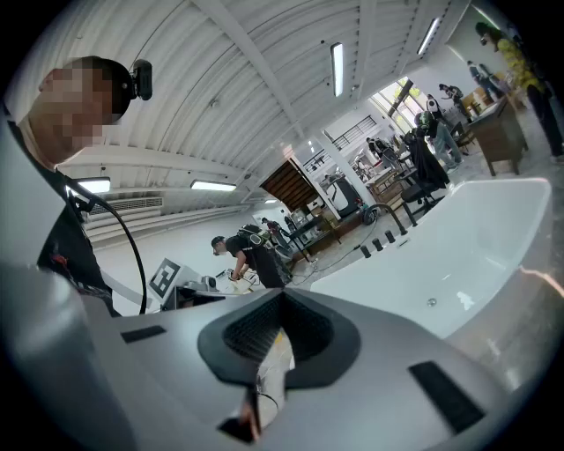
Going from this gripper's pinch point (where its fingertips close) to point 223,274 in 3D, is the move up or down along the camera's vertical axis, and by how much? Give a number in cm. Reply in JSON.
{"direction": "down", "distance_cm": 101.5}

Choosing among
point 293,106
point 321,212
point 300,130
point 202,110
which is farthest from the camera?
point 321,212

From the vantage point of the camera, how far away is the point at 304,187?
169.42 inches

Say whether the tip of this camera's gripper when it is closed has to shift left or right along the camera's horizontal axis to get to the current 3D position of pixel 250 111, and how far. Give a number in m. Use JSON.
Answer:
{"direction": "left", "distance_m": 0.459}

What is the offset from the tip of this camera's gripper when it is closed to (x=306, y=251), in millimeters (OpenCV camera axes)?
(693, 624, 3390)

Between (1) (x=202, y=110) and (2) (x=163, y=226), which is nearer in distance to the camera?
(1) (x=202, y=110)

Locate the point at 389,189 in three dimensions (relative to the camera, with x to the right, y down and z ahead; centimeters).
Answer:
(225.0, -75.4, 228.2)

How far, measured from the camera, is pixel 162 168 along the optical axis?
152.8cm

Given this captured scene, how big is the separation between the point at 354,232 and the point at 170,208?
13.307 feet

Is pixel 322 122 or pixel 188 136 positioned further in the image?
pixel 322 122

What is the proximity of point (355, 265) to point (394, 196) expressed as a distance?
2496 millimetres

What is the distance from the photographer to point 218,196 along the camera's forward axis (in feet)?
10.836

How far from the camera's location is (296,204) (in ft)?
15.271

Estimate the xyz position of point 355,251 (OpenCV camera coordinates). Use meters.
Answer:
(1.274, 0.431, 2.080)

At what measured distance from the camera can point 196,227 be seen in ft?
9.813

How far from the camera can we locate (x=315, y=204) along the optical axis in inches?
156.91

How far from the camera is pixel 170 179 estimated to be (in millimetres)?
1807

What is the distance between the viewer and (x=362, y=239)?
7.397ft

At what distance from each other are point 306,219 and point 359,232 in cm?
182.3

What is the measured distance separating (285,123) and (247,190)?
211.4 cm

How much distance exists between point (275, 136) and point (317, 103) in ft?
3.936

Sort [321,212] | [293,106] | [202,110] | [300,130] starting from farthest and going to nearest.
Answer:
1. [321,212]
2. [300,130]
3. [293,106]
4. [202,110]

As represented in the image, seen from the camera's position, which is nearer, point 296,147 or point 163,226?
point 163,226

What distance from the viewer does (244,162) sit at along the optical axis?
284.5cm

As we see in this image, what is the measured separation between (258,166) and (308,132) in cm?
159.2

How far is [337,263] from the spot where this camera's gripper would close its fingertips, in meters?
2.341

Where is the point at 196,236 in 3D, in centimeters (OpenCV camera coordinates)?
(-200.7, 24.7, 287.9)
